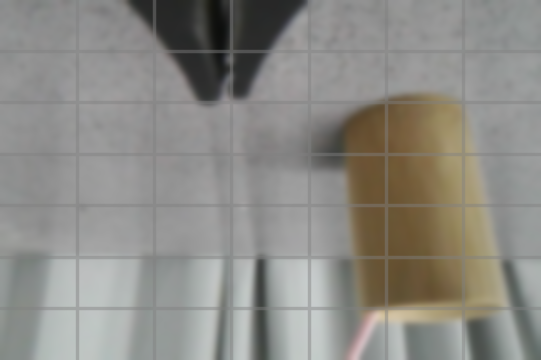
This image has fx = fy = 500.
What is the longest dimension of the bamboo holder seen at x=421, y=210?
Approximately 14.7cm
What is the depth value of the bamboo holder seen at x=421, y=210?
Approximately 28.2cm
